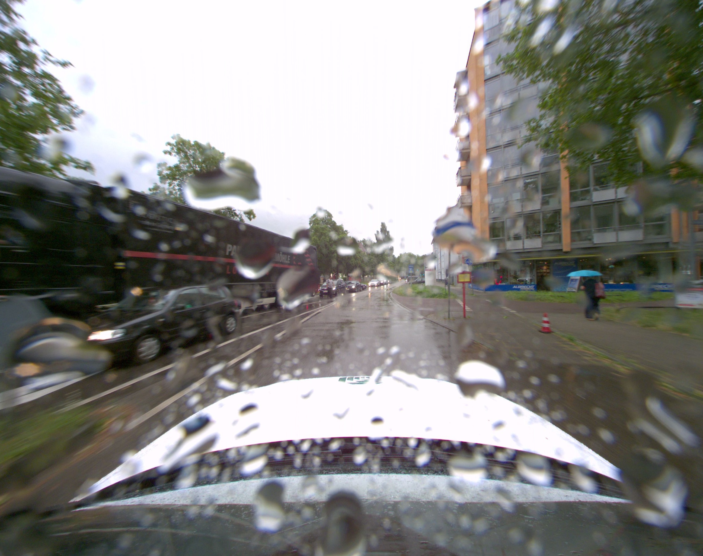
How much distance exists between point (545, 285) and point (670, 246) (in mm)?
8236

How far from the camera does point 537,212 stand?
19231 mm

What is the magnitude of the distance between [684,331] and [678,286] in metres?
3.44

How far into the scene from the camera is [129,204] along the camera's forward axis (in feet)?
23.1

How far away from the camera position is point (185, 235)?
8.61 m

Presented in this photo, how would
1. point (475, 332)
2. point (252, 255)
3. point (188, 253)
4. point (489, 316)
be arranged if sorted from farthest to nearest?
point (252, 255) → point (489, 316) → point (188, 253) → point (475, 332)

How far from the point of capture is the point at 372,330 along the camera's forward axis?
299 inches

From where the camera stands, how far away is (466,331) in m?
7.34

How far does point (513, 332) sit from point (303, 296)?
1310 centimetres

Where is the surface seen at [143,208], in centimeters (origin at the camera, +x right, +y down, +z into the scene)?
(-606, -192, 749)

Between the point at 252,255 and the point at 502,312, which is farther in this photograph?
the point at 252,255

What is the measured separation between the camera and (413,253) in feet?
32.6

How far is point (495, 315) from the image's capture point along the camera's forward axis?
33.8ft

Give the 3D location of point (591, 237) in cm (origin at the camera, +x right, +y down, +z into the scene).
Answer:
(1577, -254, 1762)

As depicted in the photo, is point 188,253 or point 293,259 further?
point 293,259

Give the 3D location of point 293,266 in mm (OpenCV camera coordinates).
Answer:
(-3880, -593, 16345)

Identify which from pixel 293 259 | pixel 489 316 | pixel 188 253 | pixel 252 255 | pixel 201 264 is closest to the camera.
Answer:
pixel 188 253

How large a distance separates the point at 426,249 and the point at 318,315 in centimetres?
497

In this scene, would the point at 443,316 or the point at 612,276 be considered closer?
the point at 443,316

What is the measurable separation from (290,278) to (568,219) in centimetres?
1915

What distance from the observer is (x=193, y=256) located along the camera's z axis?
9.02 meters

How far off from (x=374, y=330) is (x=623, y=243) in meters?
19.1

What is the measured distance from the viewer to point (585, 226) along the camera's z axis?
1778 centimetres
